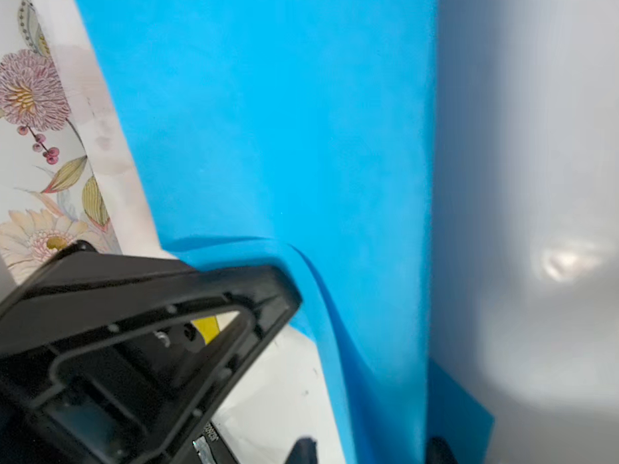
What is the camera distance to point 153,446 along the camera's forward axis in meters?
0.143

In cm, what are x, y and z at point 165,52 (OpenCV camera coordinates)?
(-2.8, -3.3, 9.1)

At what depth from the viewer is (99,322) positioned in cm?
12.8

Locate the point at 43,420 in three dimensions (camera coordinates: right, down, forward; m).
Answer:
(-0.071, 0.048, 0.135)

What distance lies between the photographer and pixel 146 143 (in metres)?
0.121

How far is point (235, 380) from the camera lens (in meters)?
0.141

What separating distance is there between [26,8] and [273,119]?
63.6cm

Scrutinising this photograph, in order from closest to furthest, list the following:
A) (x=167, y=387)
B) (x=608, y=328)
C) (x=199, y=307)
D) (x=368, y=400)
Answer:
(x=608, y=328)
(x=368, y=400)
(x=199, y=307)
(x=167, y=387)

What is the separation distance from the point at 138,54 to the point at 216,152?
0.024m

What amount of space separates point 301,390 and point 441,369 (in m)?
0.091

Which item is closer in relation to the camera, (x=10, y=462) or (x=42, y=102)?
(x=10, y=462)

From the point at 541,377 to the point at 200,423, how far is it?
0.354 ft

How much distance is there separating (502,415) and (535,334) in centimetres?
2.1

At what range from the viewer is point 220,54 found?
7.9 cm

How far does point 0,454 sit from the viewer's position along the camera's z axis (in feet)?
0.436

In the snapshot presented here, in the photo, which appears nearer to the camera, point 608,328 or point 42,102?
point 608,328

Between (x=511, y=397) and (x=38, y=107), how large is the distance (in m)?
0.660

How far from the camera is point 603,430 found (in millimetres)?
60

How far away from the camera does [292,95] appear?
0.072 metres

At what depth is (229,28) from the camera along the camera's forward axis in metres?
0.074

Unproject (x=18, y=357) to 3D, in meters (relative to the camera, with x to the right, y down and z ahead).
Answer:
(-0.076, 0.031, 0.131)

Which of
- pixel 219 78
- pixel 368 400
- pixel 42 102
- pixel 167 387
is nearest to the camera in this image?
pixel 219 78

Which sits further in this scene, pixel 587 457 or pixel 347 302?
pixel 347 302
